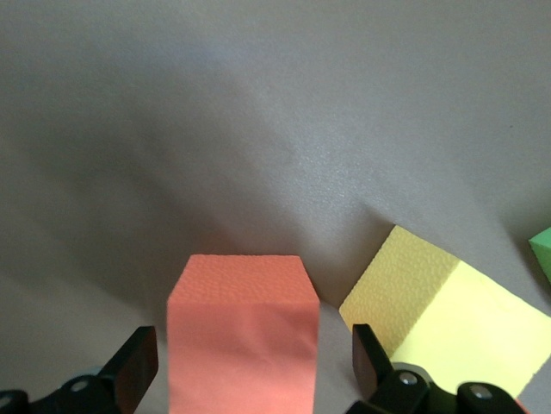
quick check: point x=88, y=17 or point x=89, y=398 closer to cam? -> point x=89, y=398
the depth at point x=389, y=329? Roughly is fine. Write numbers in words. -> fourteen centimetres
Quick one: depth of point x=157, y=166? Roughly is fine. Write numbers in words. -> seventeen centimetres
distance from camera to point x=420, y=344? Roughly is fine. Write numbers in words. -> thirteen centimetres
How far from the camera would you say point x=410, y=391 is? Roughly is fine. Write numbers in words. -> ten centimetres
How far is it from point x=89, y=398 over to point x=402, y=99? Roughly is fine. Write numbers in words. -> eighteen centimetres
